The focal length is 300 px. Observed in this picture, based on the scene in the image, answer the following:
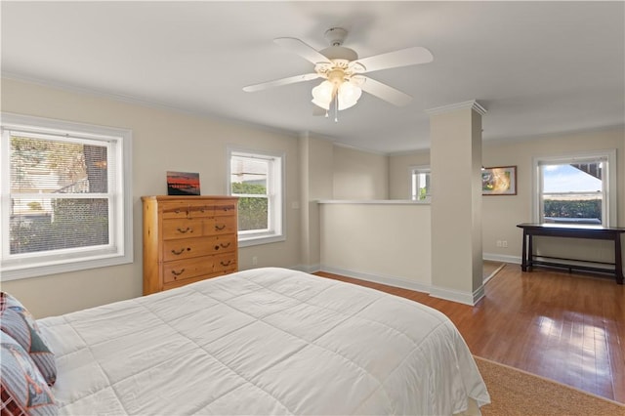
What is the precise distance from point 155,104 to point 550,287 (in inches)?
222

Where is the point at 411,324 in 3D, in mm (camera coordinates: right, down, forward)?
(464, 547, 1391)

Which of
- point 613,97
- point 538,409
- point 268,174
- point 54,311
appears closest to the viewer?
point 538,409

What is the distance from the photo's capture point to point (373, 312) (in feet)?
4.91

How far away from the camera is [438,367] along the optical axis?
1.29 meters

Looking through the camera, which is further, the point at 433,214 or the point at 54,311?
the point at 433,214

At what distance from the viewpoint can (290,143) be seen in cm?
491

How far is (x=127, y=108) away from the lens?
127 inches

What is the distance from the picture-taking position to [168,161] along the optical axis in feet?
11.6

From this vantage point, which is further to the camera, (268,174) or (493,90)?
(268,174)

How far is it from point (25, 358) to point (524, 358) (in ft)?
9.95

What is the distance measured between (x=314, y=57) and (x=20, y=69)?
2.59 m

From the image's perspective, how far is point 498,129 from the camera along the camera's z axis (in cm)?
487

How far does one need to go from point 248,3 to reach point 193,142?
2.40 meters

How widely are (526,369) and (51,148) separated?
4512 mm

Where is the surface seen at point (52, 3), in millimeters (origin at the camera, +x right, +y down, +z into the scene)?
(-1466, -1152, 1672)

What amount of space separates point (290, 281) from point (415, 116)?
3.12 m

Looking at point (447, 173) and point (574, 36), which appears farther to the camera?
point (447, 173)

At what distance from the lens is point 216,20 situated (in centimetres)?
184

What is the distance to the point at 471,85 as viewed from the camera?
292cm

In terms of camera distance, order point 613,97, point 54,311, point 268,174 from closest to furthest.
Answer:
1. point 54,311
2. point 613,97
3. point 268,174

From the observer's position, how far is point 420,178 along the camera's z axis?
23.6ft

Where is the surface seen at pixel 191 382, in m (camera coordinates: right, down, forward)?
(-0.40, 0.58, 0.98)
